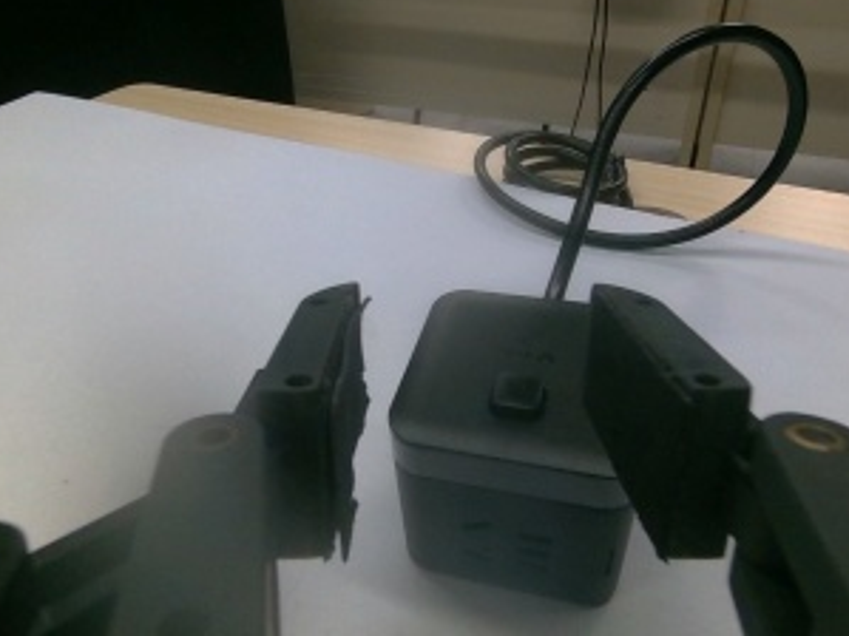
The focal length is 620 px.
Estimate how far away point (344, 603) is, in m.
0.169
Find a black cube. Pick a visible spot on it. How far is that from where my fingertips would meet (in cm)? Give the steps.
Where the fingertips would meet: at (468, 330), depth ≈ 11.2 cm
Black cube: at (509, 444), depth ≈ 13.9 cm
Ahead = object depth - fingertip depth = 13.9 - 11.2 = 2.7 cm
Right of the fingertips ≈ 1.1 cm
Down from the fingertips ≈ 2.7 cm
Distance = √(ahead² + right² + down²) = √(2.7² + 1.1² + 2.7²) = 4.0 cm
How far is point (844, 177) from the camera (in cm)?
123.8
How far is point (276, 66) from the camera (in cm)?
130.4
